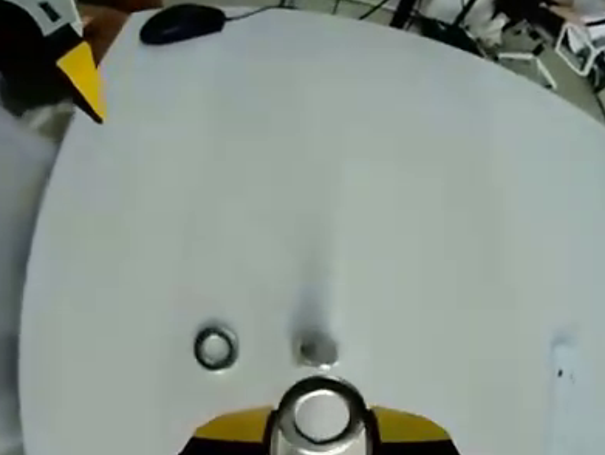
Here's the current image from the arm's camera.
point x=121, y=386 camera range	21.5 cm
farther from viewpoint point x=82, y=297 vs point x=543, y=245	Point x=543, y=245
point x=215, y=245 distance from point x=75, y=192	16.0 cm
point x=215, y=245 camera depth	26.7 cm
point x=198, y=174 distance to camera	28.8 cm
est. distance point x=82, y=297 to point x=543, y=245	49.5 cm
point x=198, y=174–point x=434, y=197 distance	22.9 cm
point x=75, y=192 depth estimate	26.6 cm
